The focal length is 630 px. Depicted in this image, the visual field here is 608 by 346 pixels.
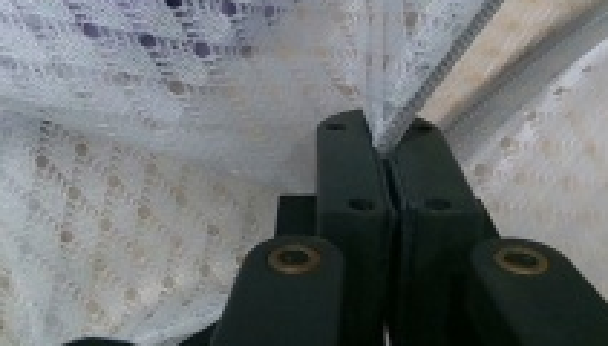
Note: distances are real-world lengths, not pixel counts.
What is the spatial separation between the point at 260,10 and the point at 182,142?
0.026m

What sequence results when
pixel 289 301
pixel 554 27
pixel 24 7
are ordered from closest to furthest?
pixel 289 301, pixel 24 7, pixel 554 27

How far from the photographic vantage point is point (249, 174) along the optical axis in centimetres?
10.6

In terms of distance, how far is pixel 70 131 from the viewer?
0.106 metres

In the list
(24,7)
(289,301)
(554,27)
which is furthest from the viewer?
(554,27)

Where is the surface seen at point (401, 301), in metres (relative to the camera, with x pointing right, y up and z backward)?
(0.013, -0.017, -0.083)

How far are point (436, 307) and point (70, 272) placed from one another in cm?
5.8

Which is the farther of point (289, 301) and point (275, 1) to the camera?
point (275, 1)

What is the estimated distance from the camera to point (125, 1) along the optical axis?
0.337 ft

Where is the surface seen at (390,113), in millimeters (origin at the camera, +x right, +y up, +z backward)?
(13, 9, -96)

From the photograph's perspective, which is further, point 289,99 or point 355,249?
point 289,99

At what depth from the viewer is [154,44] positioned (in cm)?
10.5

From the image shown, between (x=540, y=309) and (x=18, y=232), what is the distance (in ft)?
0.264

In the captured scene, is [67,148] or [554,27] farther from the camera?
[554,27]

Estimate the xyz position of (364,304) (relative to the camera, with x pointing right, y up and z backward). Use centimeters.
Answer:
(0.8, -1.7, -8.2)

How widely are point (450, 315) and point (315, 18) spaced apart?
54mm

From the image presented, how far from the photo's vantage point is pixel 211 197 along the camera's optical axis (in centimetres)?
10.6

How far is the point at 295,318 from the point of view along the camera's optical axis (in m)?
0.064

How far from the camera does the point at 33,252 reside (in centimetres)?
10.2

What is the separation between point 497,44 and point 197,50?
65 millimetres

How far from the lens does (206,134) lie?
105 millimetres

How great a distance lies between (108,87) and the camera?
0.343 feet
